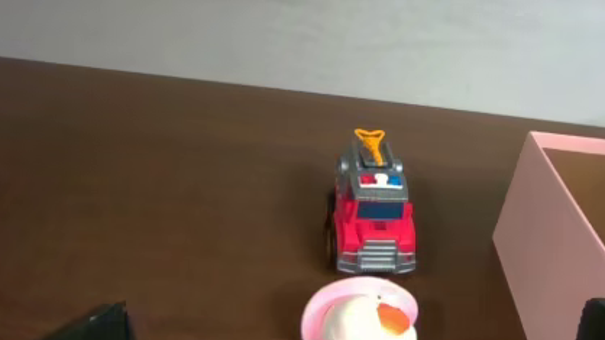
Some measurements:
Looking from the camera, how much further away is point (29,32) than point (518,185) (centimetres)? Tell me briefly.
Roughly 30.5 centimetres.
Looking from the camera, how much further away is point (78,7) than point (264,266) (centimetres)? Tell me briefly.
Roughly 27.1 centimetres.
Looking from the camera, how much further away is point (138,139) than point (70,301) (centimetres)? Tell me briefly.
Roughly 18.3 centimetres.
